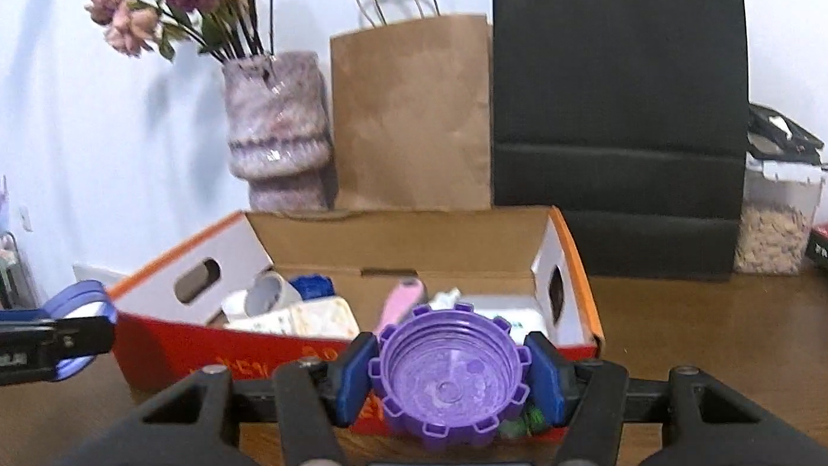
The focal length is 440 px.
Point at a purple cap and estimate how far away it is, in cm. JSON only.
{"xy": [448, 375], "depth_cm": 12.0}
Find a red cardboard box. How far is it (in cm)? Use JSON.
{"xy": [169, 335], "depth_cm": 22.7}
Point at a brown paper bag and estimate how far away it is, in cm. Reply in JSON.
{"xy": [408, 84], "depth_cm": 47.4}
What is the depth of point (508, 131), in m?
0.416
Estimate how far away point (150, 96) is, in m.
0.658
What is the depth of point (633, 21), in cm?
35.3
